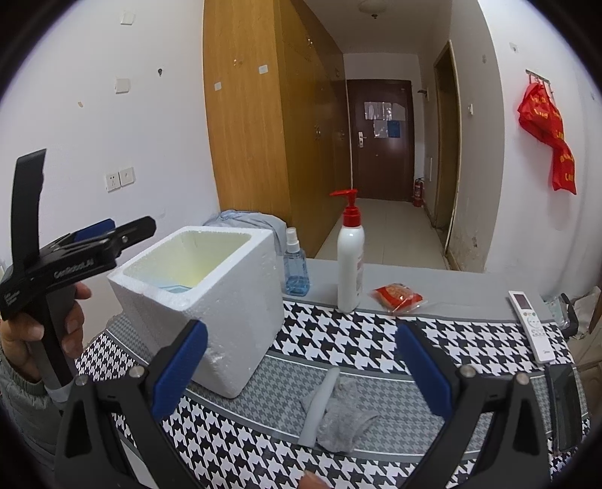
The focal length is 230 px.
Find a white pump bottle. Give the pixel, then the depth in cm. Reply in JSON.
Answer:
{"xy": [351, 259], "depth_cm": 33.4}

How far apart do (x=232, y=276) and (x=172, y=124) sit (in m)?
1.39

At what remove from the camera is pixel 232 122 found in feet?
4.29

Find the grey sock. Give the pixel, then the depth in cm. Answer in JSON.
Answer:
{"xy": [344, 418], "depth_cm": 18.8}

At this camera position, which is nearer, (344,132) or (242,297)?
(242,297)

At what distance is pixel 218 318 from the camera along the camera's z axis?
210mm

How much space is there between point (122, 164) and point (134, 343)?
3.344 feet

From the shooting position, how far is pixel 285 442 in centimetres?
19.5

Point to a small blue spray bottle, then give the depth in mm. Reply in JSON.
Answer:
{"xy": [295, 269], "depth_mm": 417}

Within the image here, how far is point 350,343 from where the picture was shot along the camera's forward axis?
0.32 meters

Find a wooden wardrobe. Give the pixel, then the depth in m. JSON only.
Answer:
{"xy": [256, 131], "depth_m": 1.293}

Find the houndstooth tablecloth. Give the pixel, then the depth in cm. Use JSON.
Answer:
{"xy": [339, 342], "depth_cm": 32.6}

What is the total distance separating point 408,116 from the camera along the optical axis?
2.81m

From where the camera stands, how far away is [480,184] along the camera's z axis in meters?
1.12

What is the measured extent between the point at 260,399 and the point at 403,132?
3.82 metres

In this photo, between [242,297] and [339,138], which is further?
[339,138]

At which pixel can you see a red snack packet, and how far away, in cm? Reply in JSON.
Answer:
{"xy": [399, 297], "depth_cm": 36.5}

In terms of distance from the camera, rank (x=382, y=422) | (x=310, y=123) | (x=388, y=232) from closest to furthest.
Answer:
1. (x=382, y=422)
2. (x=310, y=123)
3. (x=388, y=232)

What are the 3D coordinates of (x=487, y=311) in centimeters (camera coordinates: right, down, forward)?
(35.2, 10.4, 32.0)

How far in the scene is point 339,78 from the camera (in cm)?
249.8

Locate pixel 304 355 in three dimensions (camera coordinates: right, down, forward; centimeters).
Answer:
(0.5, 14.3, 31.0)

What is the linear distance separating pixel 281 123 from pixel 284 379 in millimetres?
1351

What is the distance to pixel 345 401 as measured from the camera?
0.23m
